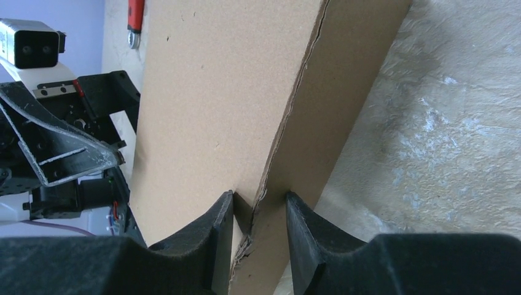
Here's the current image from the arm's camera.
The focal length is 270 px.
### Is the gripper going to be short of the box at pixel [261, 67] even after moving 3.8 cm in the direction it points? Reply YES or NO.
NO

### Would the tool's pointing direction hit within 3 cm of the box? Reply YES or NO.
NO

